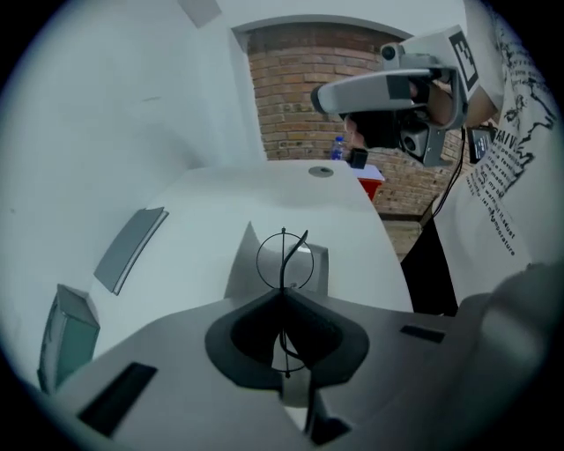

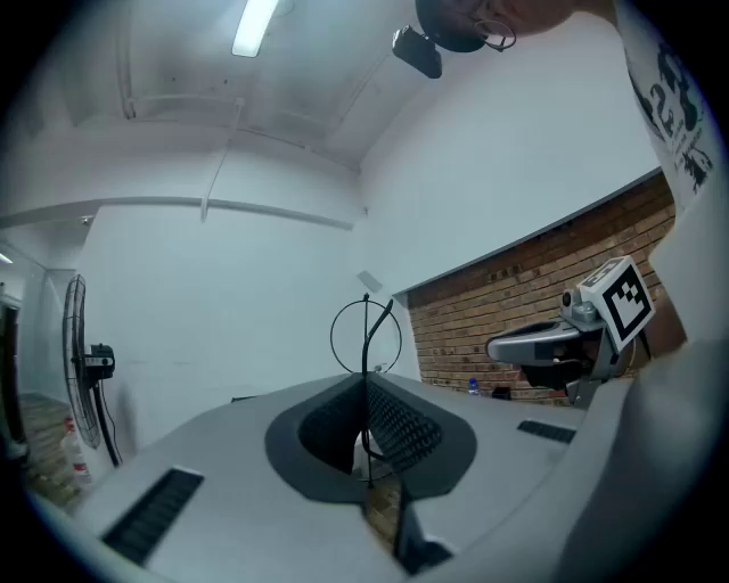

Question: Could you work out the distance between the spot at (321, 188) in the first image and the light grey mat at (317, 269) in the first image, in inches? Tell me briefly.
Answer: They're about 8.4in apart.

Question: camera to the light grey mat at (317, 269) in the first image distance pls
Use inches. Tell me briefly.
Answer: 6.9in, roughly.

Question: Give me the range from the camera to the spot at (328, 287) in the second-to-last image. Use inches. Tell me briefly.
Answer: I'd estimate 6.0in.

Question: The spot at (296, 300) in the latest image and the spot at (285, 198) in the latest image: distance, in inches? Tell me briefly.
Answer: It's about 37.5in.

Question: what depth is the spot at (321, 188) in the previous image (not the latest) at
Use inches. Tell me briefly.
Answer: 12.5in, roughly.

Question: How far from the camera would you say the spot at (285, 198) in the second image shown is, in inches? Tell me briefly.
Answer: 54.9in or so.

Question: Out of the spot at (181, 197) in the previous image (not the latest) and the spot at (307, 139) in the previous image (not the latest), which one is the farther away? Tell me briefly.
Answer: The spot at (307, 139) in the previous image (not the latest) is further away.

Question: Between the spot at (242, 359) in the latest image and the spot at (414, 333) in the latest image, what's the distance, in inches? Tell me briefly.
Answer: 54.9in

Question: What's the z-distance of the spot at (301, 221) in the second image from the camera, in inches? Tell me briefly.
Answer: Estimated at 58.4in.

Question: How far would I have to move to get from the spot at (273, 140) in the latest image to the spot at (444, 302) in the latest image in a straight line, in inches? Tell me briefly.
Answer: It's about 99.3in.

